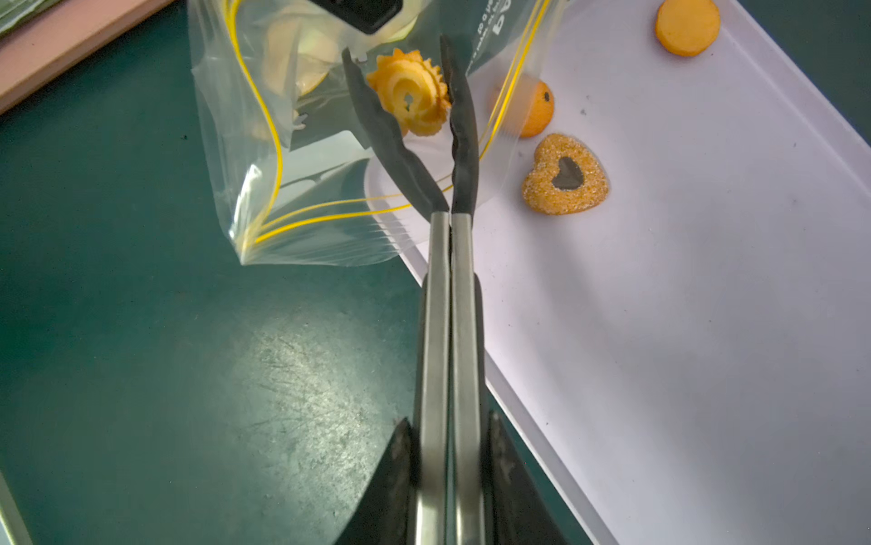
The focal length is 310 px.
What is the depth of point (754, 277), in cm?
19.5
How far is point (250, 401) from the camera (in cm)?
19.5
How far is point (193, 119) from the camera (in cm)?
22.0
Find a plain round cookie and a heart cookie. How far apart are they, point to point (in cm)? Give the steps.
Plain round cookie: pixel (688, 26), depth ~ 20.7 cm
Heart cookie: pixel (565, 175), depth ~ 19.9 cm
Difference across the image ~ 13.0 cm
Depth difference = 20.7 - 19.9 = 0.8 cm
Total distance = sqrt(difference across the image**2 + depth difference**2) = sqrt(13.0**2 + 0.8**2) = 13.0 cm
